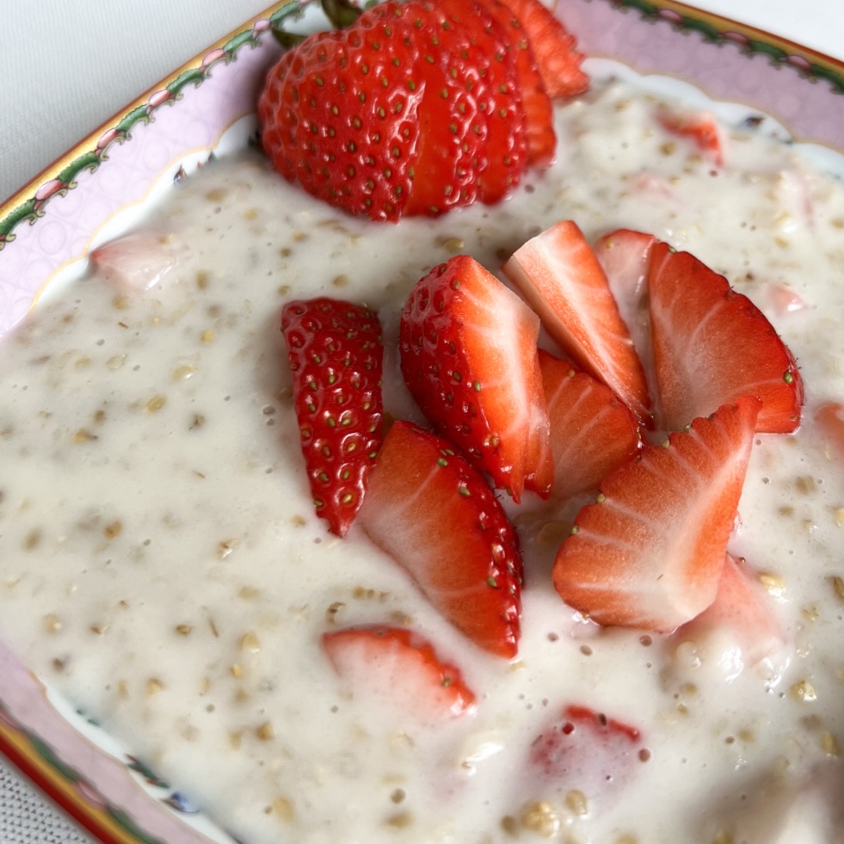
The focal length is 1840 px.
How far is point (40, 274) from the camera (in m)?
0.266
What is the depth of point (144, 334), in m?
0.264
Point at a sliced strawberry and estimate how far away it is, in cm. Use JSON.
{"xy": [479, 372], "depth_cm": 24.5}
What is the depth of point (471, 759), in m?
0.229
